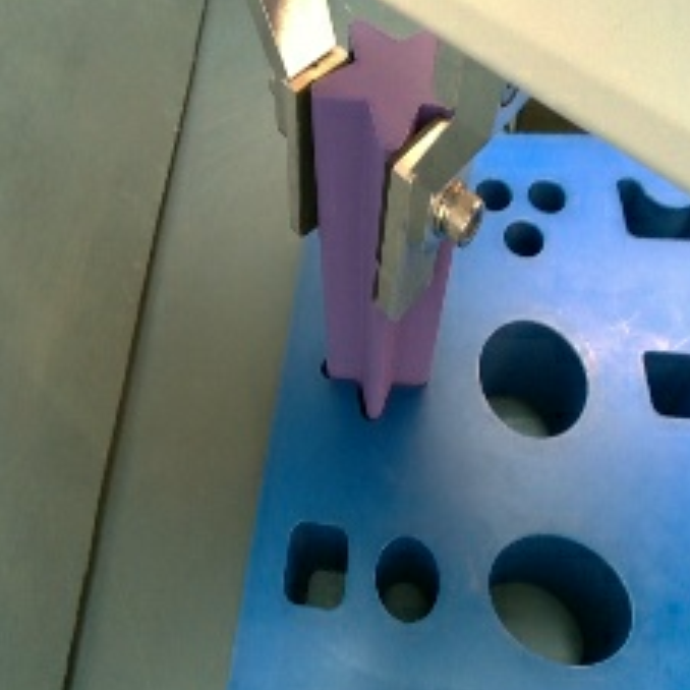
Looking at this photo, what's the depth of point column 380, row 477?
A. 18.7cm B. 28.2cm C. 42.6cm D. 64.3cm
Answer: A
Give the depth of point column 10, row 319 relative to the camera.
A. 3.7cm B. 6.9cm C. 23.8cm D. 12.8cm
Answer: C
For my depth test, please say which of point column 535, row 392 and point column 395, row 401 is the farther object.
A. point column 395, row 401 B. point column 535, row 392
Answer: B
